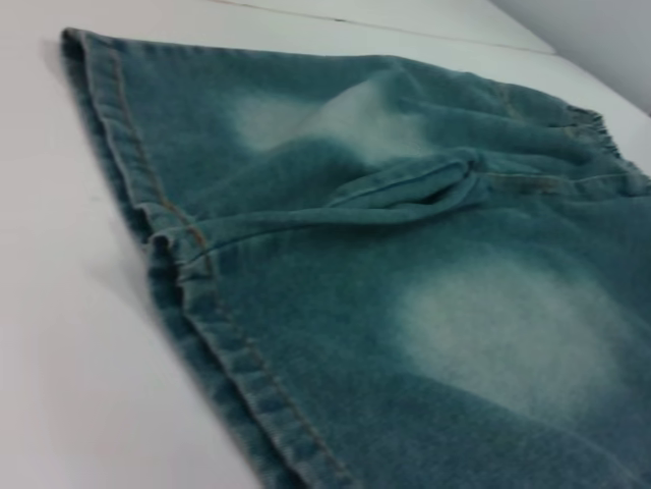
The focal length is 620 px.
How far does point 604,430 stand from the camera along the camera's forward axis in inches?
11.49

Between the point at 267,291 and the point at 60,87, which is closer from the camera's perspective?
the point at 267,291

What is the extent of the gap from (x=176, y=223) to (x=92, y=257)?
37 mm

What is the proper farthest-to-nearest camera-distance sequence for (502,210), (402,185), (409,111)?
(409,111), (502,210), (402,185)

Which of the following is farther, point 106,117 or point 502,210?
point 502,210

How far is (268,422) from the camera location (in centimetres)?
21.8

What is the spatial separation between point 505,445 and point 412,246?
0.404 ft

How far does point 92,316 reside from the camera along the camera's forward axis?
225 millimetres

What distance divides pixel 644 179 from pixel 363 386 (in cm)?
38.8

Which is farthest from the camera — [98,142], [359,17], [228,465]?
[359,17]

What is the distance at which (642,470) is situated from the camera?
0.281 metres

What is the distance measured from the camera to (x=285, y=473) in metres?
0.208

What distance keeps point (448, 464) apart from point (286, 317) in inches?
3.35

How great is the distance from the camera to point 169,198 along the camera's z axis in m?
0.286

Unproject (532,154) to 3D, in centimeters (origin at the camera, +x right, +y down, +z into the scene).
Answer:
(17.2, -7.5, 50.4)

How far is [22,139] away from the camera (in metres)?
0.282

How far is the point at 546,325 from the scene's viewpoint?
338mm

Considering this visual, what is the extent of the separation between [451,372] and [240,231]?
113 millimetres

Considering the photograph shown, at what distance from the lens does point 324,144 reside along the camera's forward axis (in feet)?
1.135

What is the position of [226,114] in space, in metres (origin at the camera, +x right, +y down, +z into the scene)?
(-0.055, -0.080, 0.371)

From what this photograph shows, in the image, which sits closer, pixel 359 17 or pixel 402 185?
pixel 402 185

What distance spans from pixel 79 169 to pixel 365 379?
158 millimetres

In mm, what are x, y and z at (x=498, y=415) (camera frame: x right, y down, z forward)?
(76, 71, 264)
